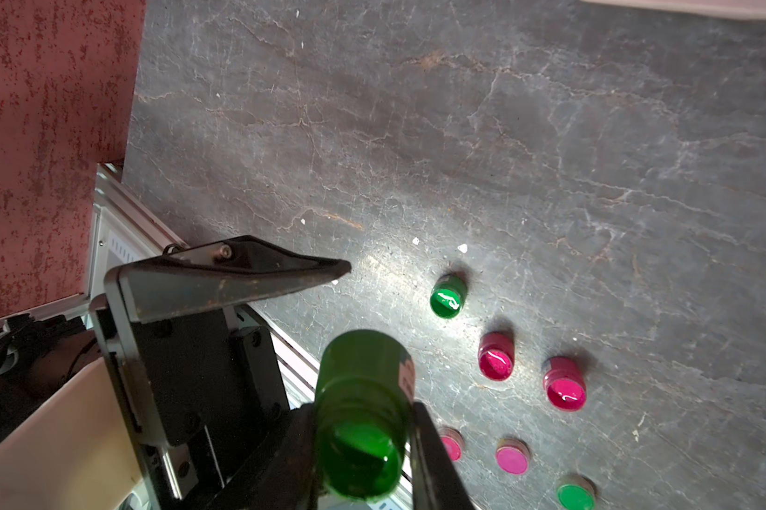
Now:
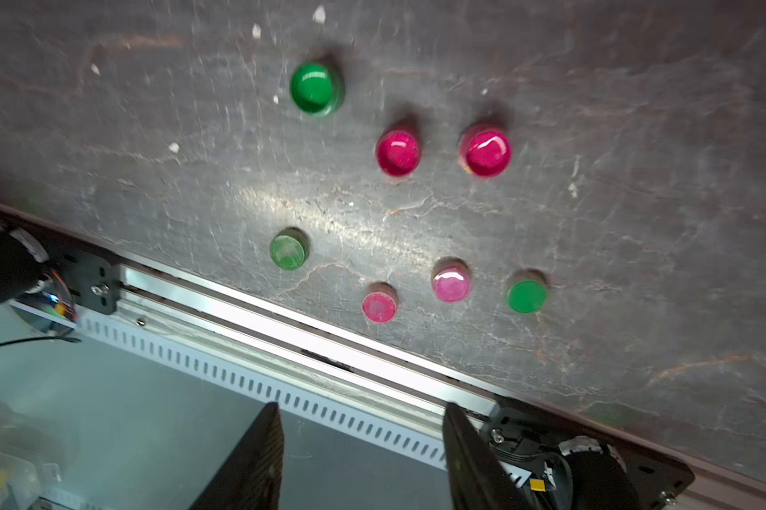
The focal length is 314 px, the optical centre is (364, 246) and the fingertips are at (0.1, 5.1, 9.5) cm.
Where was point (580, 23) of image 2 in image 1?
[665, 326]
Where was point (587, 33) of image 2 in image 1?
[669, 334]
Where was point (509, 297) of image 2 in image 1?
[560, 491]
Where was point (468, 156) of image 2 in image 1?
[550, 383]
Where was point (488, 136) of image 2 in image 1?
[570, 376]
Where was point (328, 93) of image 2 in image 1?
[457, 303]
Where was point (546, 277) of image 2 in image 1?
[598, 489]
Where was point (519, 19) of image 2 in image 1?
[614, 305]
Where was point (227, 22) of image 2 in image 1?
[398, 228]
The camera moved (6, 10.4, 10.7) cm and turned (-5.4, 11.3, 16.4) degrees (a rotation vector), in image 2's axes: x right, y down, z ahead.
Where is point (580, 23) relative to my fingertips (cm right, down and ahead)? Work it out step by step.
Match in image 1: (665, 326)
Lens distortion: small, but non-square pixels can throw off triangulation
Depth ≈ 20.1 cm
Right of the camera ≈ 13.9 cm
Down from the camera ≈ -13.3 cm
From the fingertips = (right, down, depth) − fingertips = (13.9, -13.3, 20.1) − (0.1, 5.1, 9.5) = (13.8, -18.4, 10.6) cm
Would the fingertips close on that exact spot? no
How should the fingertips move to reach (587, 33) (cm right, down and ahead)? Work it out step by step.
Match in image 1: (669, 334)
Lens distortion: small, but non-square pixels can throw off triangulation
Depth ≈ 20.2 cm
Right of the camera ≈ 14.4 cm
Down from the camera ≈ -12.8 cm
From the fingertips = (right, down, depth) − fingertips = (14.4, -12.8, 20.2) − (0.1, 5.1, 9.5) = (14.3, -17.9, 10.7) cm
Would the fingertips close on that exact spot? no
